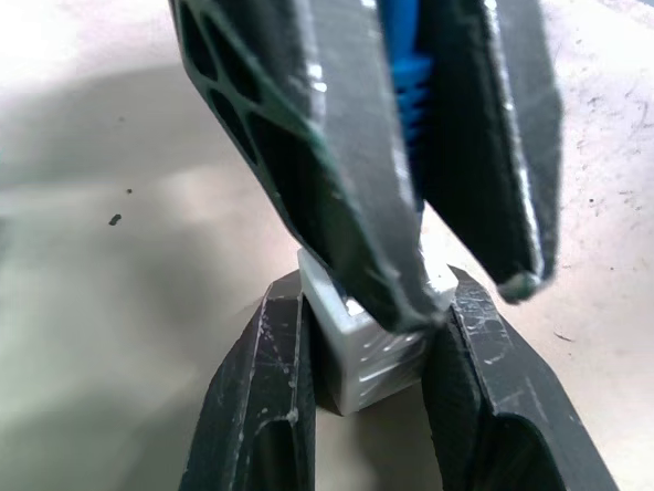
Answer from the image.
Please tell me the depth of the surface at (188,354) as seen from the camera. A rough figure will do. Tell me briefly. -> Close to 9 centimetres.
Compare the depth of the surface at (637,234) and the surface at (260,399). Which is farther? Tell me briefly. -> The surface at (637,234) is the farther one.
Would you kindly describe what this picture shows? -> A small, pale, block-like object is held between two dark gripper fingers above a light, speckled surface, while another pair of dark fingers with a blue part between them reaches in from the top.
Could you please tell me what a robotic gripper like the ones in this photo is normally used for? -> It is normally used for grasping, holding and moving objects.
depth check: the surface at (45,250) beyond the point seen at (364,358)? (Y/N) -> Y
